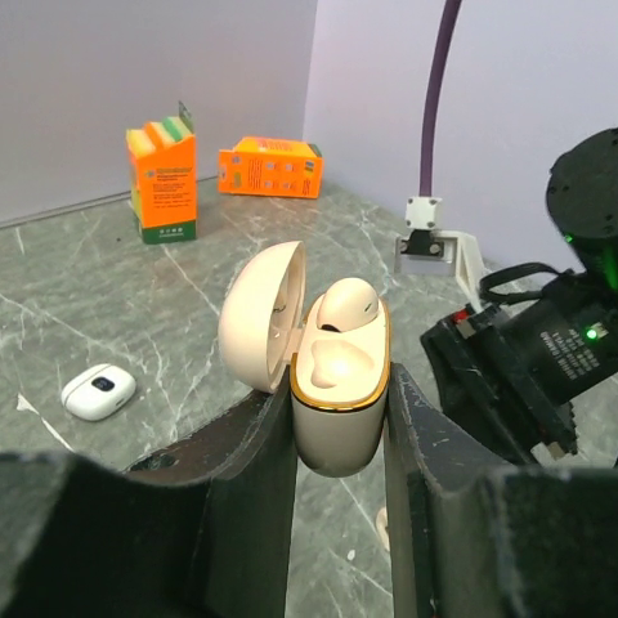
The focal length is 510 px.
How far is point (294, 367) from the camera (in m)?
0.118
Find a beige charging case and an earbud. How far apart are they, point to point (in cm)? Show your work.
Beige charging case: at (340, 370), depth ≈ 11.7 cm
Earbud: at (349, 305), depth ≈ 13.1 cm
Offset across the image ≈ 1.5 cm
Depth offset = 13.1 − 11.7 = 1.4 cm
Total distance = √(offset across the image² + depth offset²) = √(1.5² + 1.4²) = 2.1 cm
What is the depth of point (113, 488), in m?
0.041
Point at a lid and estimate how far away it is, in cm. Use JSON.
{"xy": [260, 312], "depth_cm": 10.7}
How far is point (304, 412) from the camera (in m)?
0.110
